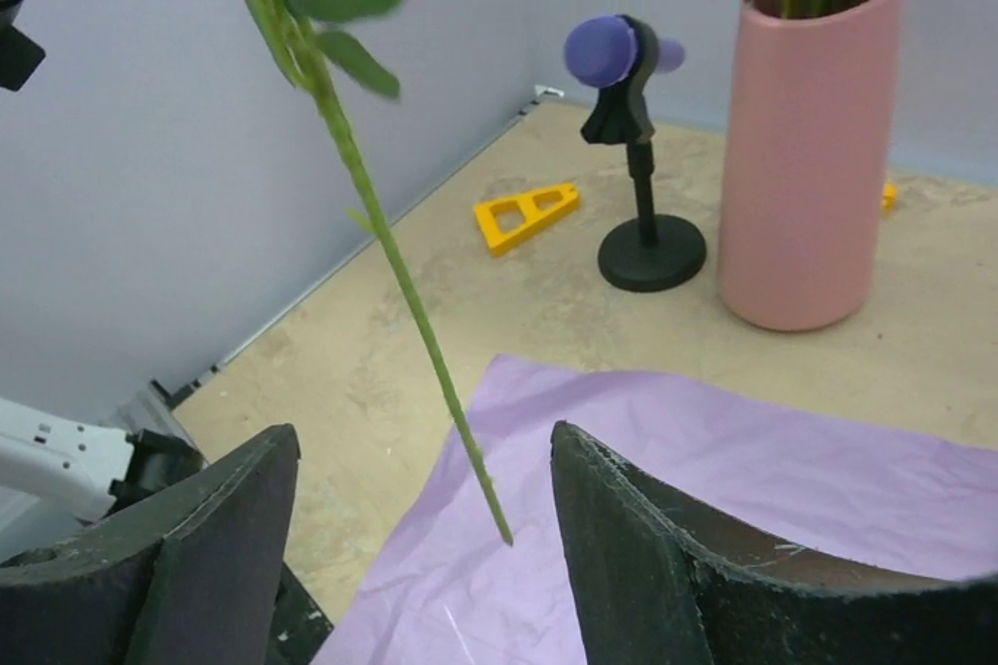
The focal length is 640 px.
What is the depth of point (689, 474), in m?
0.512
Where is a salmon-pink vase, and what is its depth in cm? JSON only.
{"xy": [805, 162], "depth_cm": 44.6}
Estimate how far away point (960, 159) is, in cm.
61.7
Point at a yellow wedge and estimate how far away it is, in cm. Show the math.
Location: (524, 215)
Endpoints: (481, 231), (579, 202)
Span in pixels = √((579 − 481)² + (231 − 202)²) = 102 px
True span ≈ 12.4 cm
Distance = focal length × true span ÷ span in pixels = 640 × 12.4 ÷ 102 = 77.8 cm
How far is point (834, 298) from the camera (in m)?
0.528
